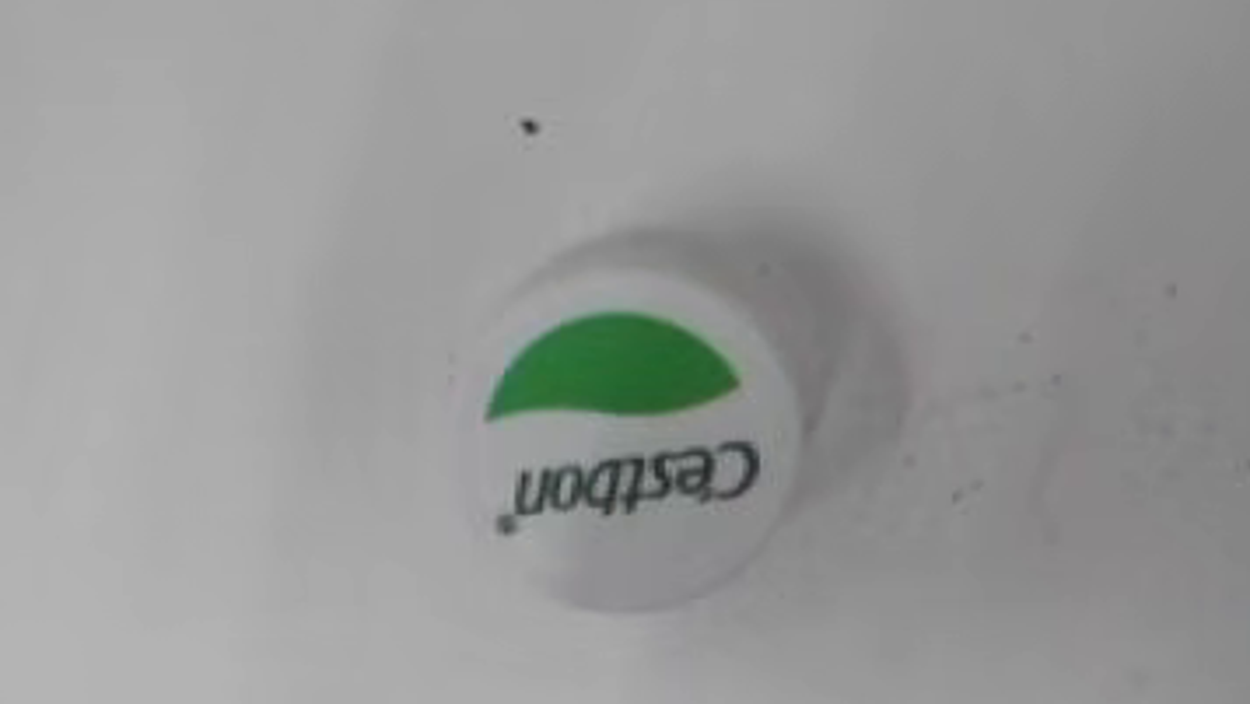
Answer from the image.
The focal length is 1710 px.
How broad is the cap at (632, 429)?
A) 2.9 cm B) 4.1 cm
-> A
